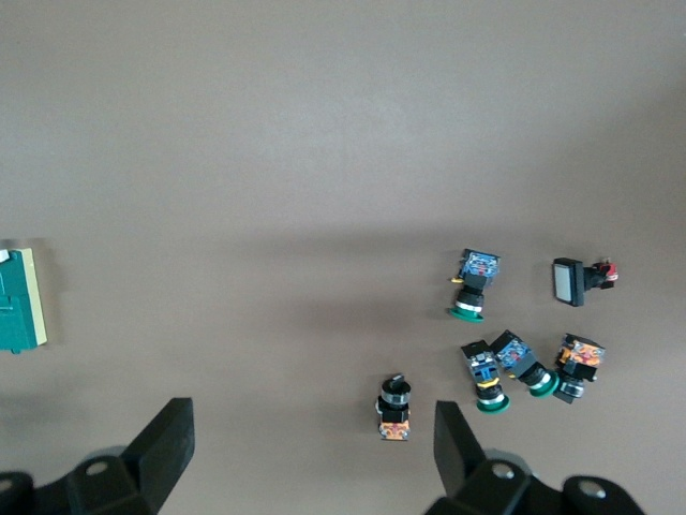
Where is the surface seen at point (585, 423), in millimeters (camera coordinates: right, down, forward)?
(299, 204, 511)

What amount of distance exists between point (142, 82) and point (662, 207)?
1.957 feet

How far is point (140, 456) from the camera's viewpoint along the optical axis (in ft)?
0.372

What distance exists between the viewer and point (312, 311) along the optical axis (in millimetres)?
497

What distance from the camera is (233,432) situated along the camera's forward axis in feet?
1.742

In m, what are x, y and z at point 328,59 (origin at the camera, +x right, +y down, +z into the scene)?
(-0.019, -0.214, 0.443)

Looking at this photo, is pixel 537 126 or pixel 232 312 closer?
pixel 537 126

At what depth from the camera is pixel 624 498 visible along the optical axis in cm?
9.4

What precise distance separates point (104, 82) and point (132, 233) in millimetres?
170

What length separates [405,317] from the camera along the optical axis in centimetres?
49.4

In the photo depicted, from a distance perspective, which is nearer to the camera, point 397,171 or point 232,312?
point 397,171

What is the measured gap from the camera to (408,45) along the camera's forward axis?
1.438 feet

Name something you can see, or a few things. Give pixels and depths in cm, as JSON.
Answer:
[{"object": "switch", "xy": [19, 299], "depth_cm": 47.7}]

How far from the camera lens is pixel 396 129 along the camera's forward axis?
454 mm

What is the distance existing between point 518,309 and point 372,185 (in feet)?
0.739

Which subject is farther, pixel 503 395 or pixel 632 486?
pixel 632 486

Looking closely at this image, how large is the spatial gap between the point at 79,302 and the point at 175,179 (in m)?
0.197

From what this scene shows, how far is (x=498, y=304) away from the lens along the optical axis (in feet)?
1.598
